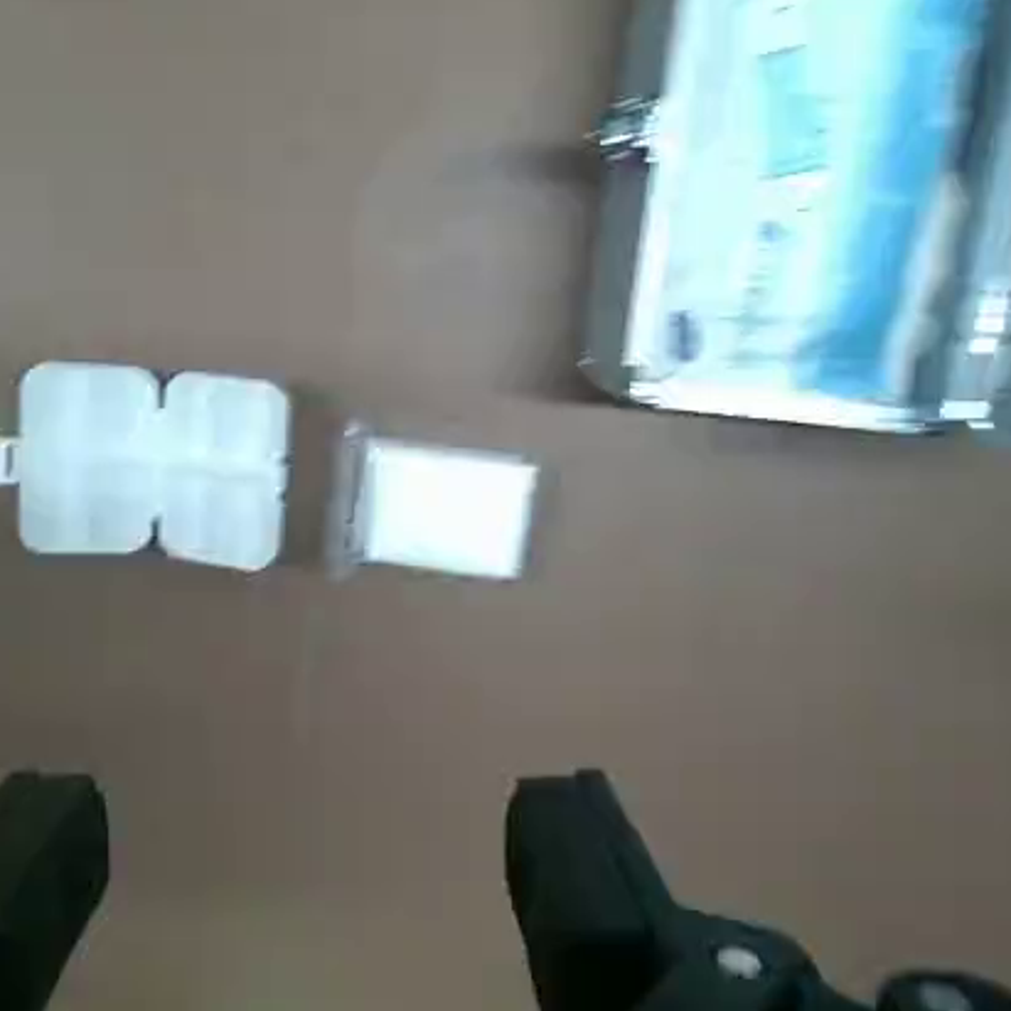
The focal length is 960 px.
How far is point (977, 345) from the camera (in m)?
0.443
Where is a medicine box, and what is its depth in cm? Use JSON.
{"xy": [89, 463], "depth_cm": 55.7}
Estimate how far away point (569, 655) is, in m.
0.592
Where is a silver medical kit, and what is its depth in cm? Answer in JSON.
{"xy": [820, 168], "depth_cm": 44.7}
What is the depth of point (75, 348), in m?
0.560
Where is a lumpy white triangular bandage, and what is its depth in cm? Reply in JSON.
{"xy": [156, 466], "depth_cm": 56.0}
